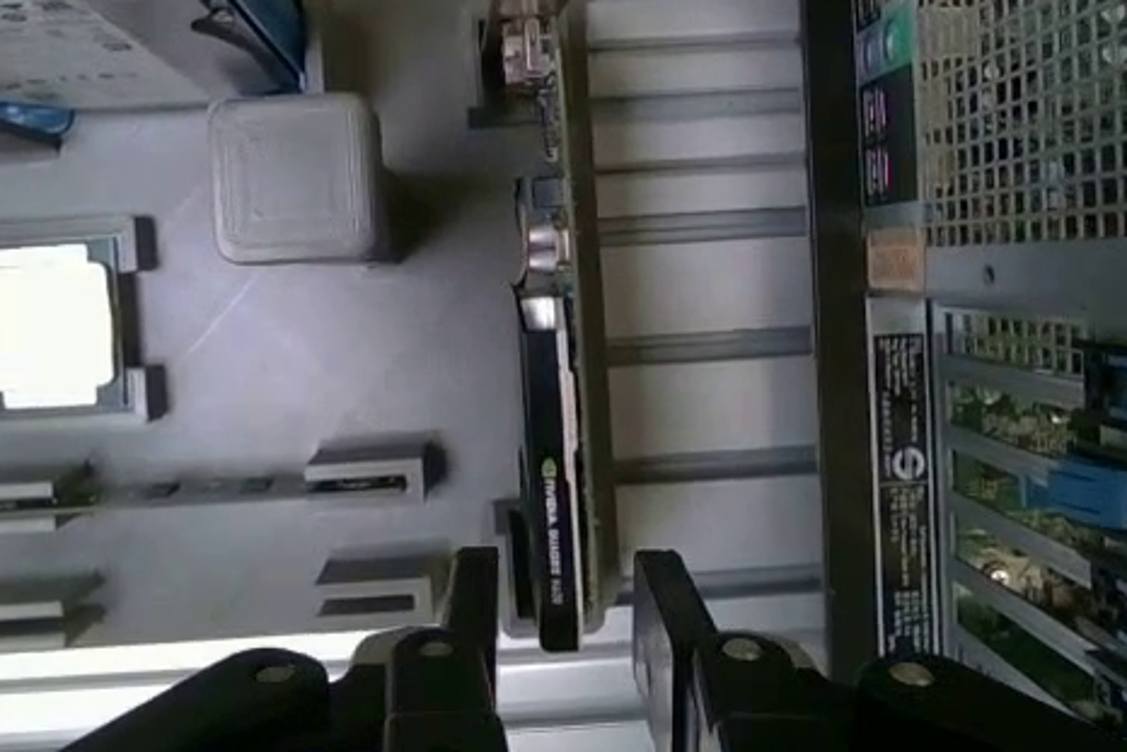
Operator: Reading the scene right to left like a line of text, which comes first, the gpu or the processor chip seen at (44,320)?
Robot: the gpu
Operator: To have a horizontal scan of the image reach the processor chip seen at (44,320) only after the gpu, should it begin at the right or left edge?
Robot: right
